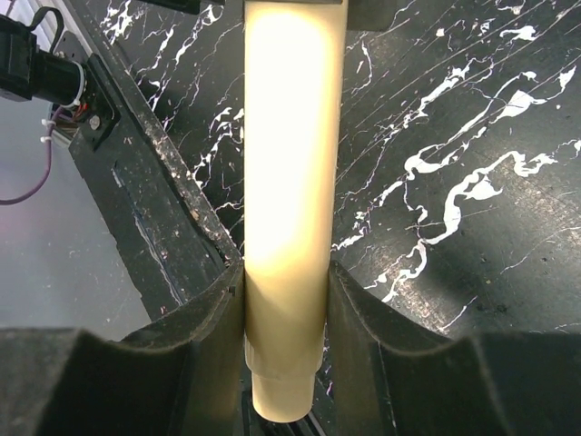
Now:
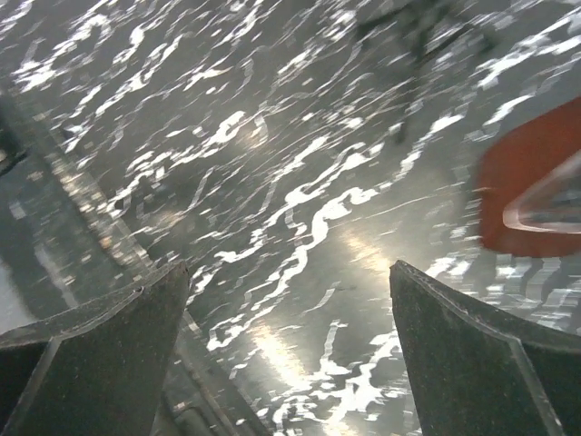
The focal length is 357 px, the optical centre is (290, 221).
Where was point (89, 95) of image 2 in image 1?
[166, 39]
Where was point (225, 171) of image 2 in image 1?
hidden
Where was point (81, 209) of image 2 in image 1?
[171, 175]
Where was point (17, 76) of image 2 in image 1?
[106, 26]
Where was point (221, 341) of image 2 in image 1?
hidden
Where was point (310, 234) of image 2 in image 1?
[441, 222]
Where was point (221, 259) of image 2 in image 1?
hidden
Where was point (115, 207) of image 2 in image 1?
[197, 178]
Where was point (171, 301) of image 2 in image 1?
on the gripper
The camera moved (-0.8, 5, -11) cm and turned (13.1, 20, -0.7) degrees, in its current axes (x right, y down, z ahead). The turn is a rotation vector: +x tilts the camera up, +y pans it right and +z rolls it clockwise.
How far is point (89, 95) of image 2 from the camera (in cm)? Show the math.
Match in image 1: (166, 39)
Lens distortion: small
Corrected for the turn = (166, 39) rotated by (-13.1, -20, 0.7) degrees = (23, 106)
Parallax in x = 23 - 89 = -66 px
Pixels from centre = 23 - 290 = -267 px
Depth = (focal length * move right - pixels from centre * move ahead) / parallax = (357 * (-0.8) - (-267) * (-11)) / (-66) = (-285.6 - 2937) / (-66) = -3222.6 / (-66) = 48.8 cm
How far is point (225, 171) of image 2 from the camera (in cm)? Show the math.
Match in image 1: hidden, so can't triangulate
Depth by eye: about 42.8 cm
